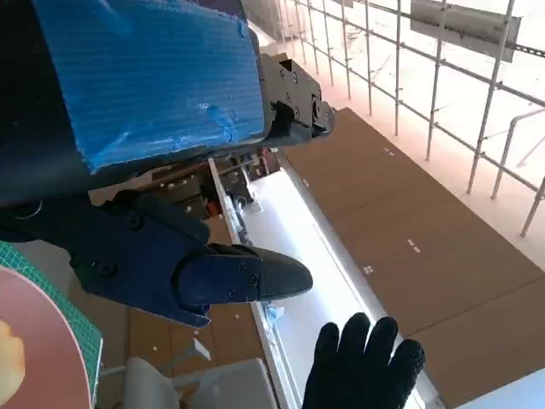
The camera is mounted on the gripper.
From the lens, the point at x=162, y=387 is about 1.38 metres away.
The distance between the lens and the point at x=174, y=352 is 1.94 metres.
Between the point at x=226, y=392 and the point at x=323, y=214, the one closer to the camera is the point at x=226, y=392.
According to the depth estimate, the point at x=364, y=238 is 2.37 metres from the camera.
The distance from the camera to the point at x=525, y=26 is 2.50 metres.
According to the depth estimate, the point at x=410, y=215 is 2.40 metres from the camera.
